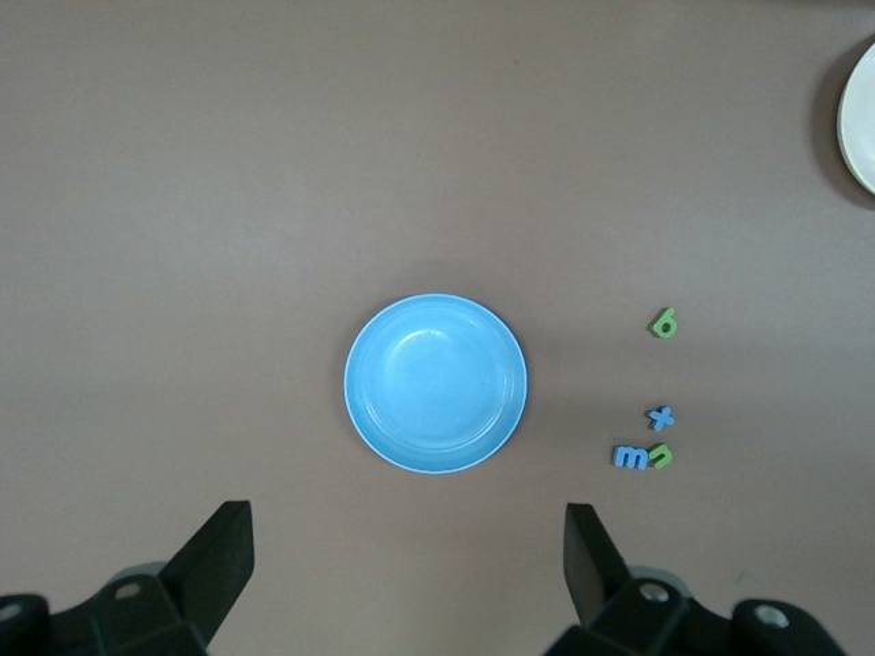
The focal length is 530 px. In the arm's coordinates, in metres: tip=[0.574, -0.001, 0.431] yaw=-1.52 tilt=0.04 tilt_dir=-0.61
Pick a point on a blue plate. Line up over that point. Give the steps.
Blue plate: pixel (435, 383)
Spot straight below the gripper: (424, 367)
Gap right in the picture: about 0.012 m
Gap up in the picture: about -0.018 m
Picture right, in the arm's axes = (cos(yaw), sin(yaw)) = (cos(-1.52), sin(-1.52)) = (0.051, -0.999)
Picture up, in the arm's axes = (-sin(yaw), cos(yaw)) = (0.999, 0.051)
Move = gap right * picture right + gap up * picture up = 0.012 * (0.051, -0.999) + (-0.018) * (0.999, 0.051) = (-0.017, -0.013) m
Target = tip + move = (0.574, -0.001) + (-0.017, -0.013) = (0.557, -0.014) m
Length of the move = sqrt((-0.017)^2 + (-0.013)^2) = 0.021 m
Already lined up (within 0.02 m)? 0.021 >= 0.02, so no
